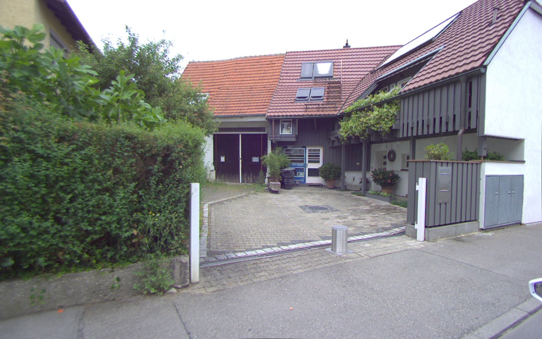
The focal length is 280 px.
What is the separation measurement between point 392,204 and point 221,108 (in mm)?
10647

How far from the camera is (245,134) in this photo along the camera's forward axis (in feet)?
53.4

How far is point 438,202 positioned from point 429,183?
570mm

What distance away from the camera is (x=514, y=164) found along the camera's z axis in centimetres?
747

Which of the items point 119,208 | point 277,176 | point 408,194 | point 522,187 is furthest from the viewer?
point 277,176

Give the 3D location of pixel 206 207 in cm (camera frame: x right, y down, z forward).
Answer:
(-192, 101, 805)

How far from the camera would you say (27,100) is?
2982mm

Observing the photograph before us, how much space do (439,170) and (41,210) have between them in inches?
261

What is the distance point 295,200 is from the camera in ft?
34.1

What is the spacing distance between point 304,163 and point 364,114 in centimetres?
526

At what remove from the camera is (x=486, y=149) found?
27.9ft

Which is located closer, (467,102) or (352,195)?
(467,102)

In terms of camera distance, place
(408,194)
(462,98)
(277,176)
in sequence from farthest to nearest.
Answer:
(277,176) > (462,98) > (408,194)

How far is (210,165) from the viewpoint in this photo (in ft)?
55.2

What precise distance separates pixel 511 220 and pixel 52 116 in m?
9.97

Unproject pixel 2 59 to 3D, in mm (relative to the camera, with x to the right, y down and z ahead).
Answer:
(-2657, -1059, 2729)

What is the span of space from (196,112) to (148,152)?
9.37m

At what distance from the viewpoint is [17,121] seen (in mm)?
2396

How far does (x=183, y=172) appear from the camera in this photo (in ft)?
10.7

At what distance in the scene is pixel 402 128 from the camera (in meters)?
9.08

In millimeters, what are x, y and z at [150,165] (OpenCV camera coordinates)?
(-1305, -57, 2958)

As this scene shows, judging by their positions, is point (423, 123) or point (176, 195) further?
point (423, 123)

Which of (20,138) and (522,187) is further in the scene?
(522,187)
